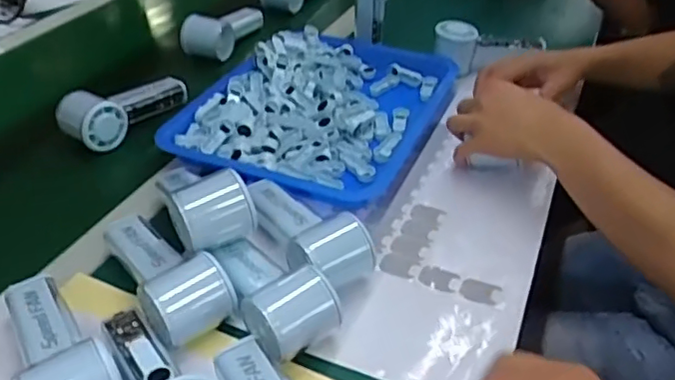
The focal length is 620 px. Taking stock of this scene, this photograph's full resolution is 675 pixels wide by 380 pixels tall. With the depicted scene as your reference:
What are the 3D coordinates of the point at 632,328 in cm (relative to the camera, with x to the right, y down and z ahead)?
(33.8, 15.9, 70.7)

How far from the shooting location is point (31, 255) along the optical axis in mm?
706

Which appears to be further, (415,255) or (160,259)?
(415,255)

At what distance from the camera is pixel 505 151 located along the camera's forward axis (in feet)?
1.96

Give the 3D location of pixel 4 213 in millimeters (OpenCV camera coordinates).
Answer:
(-377, 27, 698)

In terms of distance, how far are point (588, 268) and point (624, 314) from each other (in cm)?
8.4

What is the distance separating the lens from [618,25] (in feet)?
3.18

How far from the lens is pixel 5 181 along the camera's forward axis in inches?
27.53

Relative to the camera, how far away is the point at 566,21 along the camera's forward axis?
111.6cm

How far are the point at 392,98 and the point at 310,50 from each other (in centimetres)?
13.6

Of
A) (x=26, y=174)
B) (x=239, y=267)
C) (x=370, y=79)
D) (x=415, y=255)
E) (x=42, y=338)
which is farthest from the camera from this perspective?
(x=370, y=79)

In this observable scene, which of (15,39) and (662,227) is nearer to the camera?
(662,227)

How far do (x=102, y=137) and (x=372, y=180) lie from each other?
1.012 ft

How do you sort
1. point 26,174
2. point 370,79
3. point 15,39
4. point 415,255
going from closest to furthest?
point 415,255 → point 26,174 → point 370,79 → point 15,39

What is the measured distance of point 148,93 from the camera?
769 millimetres

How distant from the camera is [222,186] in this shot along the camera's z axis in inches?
20.46

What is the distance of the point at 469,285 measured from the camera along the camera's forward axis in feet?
1.76

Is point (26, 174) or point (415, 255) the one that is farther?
point (26, 174)

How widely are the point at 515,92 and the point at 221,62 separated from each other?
1.517 feet

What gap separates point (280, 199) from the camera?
22.74 inches

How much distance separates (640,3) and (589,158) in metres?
0.57

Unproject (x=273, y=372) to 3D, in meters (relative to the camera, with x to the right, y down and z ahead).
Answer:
(-0.044, 0.124, 0.420)

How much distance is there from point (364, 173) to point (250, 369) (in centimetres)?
27.9
